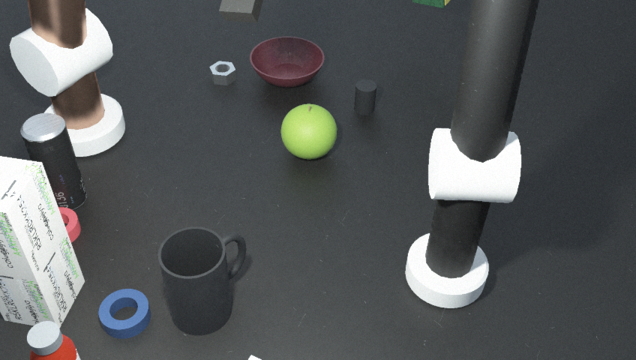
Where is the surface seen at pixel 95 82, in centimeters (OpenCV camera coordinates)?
(-31.7, -13.8, 96.0)

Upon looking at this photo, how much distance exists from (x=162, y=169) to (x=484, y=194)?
1.595 feet

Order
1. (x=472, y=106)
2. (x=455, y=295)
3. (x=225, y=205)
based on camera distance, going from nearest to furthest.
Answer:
(x=472, y=106), (x=455, y=295), (x=225, y=205)

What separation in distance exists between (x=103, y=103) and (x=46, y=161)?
20.6 centimetres

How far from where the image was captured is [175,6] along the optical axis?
129.5 centimetres

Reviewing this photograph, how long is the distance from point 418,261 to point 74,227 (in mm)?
440

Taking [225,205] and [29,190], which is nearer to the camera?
[29,190]

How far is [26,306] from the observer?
75.3 centimetres

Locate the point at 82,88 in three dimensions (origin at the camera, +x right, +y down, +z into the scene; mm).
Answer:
(-327, -128, 937)

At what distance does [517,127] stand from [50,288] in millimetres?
715

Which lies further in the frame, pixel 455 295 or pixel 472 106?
pixel 455 295

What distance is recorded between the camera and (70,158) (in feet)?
2.829

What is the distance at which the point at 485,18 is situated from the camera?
1.944ft

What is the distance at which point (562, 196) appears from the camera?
951mm

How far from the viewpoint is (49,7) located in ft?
2.709

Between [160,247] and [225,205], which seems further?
[225,205]

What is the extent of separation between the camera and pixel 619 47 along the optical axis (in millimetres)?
1227

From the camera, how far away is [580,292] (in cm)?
83.3

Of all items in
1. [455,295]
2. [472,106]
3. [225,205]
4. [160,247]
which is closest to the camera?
[472,106]

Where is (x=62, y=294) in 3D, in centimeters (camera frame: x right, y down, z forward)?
(-29.3, 13.1, 77.4)

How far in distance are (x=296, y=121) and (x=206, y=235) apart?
0.259 meters

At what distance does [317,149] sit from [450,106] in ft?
0.872

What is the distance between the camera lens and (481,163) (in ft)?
2.210
